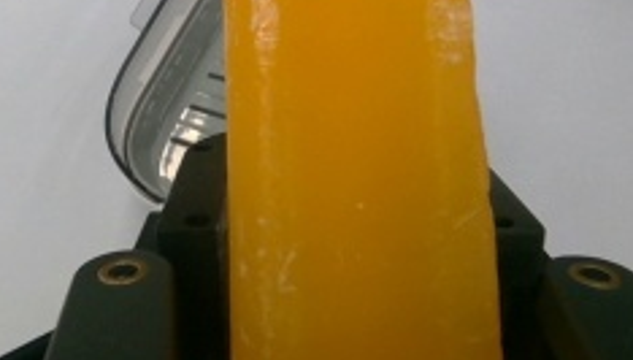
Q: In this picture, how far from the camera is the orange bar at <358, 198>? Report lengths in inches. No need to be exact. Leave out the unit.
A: 3
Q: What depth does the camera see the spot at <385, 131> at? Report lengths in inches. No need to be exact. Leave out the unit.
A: 3
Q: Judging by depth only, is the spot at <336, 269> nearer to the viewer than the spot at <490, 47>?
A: yep
